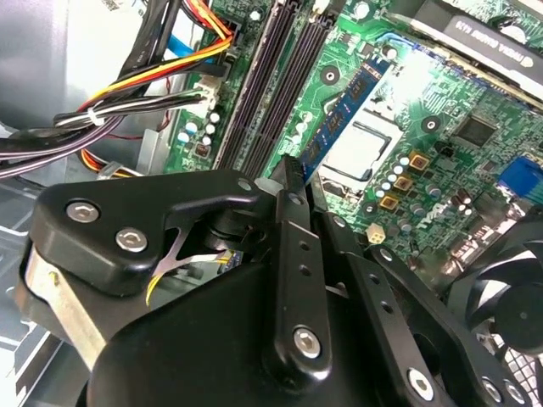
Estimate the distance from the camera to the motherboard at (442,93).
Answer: 21.0 centimeters
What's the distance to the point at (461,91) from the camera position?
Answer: 20.8 centimeters
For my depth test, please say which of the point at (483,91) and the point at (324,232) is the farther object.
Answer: the point at (483,91)
